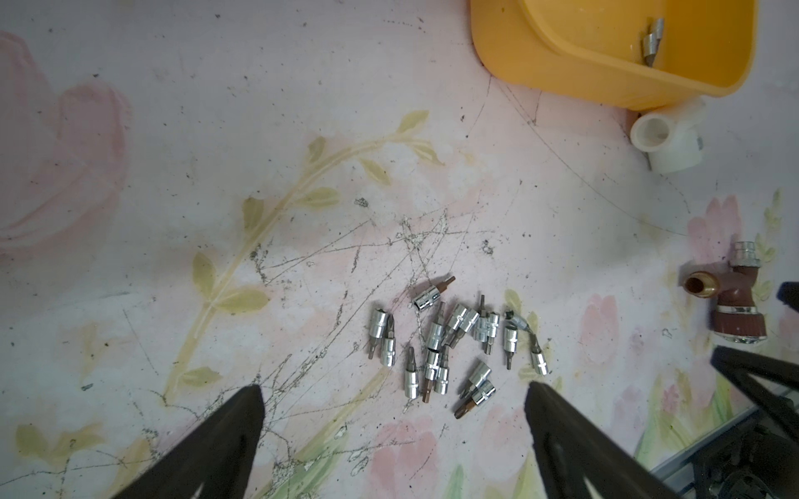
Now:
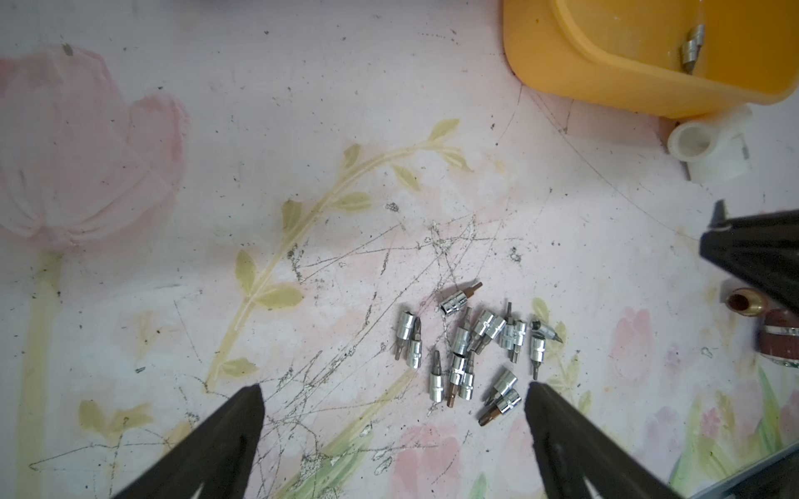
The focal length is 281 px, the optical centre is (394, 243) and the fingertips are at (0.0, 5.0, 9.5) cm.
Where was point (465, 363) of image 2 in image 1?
[439, 358]
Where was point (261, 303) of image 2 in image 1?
[222, 308]
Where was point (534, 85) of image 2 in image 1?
[502, 76]
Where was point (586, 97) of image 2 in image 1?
[554, 89]
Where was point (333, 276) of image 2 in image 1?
[300, 276]
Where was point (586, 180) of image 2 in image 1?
[555, 171]
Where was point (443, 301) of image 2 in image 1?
[416, 297]
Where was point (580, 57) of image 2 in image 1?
[547, 49]
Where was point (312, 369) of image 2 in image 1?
[281, 373]
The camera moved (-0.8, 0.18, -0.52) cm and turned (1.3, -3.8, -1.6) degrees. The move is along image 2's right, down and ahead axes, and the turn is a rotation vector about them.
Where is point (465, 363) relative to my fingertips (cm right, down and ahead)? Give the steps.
Match in image 1: (439, 358)
Lens distortion: small, but non-square pixels can throw off triangulation
Depth by eye ≈ 21.1 cm
Right of the camera ≈ 5.3 cm
Down from the camera ≈ 8.5 cm
Offset = (right, down, depth) − fingertips = (5.3, 8.5, 21.1) − (0.0, 5.0, 9.5) = (5.3, 3.5, 11.6) cm
Between the fingers? no
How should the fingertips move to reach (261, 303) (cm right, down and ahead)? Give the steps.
Match in image 1: (222, 308)
Lens distortion: small
Without the rotation = (222, 308) rotated by (-1.3, 3.8, 1.6) degrees = (244, 308)
Parallax in x = 244 − 261 = -17 px
Pixels from centre = 244 − 394 = -150 px
Depth = (focal length × move right − pixels from centre × move ahead) ÷ parallax = (281 × (-0.8) − (-150) × (-0.52)) ÷ (-17) = (-224.8 − 78) ÷ (-17) = -302.8 ÷ (-17) = 17.8 cm
Right of the camera ≈ -8.4 cm
Down from the camera ≈ 3.6 cm
Offset = (right, down, depth) − fingertips = (-8.4, 3.6, 17.8) − (0.0, 5.0, 9.5) = (-8.4, -1.4, 8.3) cm
Between the fingers? no
